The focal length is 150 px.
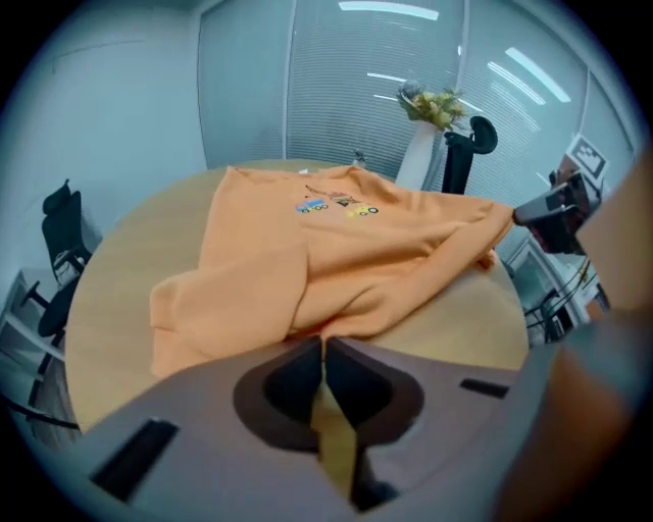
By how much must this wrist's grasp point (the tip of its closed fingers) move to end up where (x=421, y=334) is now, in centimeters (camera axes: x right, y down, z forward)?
(8.2, 1.5, 1.0)

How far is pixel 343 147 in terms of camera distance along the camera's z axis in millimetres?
938

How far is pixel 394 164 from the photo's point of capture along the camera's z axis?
2.953 feet

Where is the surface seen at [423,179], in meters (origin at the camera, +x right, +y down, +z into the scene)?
(0.343, -0.278, 0.439)

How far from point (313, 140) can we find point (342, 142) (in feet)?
0.71

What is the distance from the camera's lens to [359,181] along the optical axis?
38.5cm

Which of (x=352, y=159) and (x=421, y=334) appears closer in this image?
(x=421, y=334)

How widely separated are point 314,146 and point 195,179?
909 millimetres

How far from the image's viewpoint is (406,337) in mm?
117

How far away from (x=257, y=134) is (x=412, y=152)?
1.28 m

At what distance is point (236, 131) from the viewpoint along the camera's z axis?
3.410 feet

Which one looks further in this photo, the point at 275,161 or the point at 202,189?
the point at 275,161

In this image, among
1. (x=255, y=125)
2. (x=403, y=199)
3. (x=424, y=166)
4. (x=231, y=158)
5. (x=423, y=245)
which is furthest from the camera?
(x=231, y=158)

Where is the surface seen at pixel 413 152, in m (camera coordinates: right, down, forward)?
(0.287, -0.347, 0.391)

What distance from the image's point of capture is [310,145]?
0.99 meters

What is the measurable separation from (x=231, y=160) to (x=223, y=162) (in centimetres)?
12.6

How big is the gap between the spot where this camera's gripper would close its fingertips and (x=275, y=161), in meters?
0.74

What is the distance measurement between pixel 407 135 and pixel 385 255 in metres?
1.09

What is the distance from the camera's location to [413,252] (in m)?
0.16

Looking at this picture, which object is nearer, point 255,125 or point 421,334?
point 421,334

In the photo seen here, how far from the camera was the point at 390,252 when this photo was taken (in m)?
0.16

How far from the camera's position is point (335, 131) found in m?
0.88

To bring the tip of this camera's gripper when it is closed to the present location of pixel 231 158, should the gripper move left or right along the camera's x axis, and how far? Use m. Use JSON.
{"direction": "left", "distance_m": 0.949}

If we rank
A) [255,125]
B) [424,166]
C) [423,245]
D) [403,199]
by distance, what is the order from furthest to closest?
[255,125]
[424,166]
[403,199]
[423,245]

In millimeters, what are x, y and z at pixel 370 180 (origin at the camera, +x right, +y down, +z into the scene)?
(120, -205, 359)

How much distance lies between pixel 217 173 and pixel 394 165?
1.04 meters
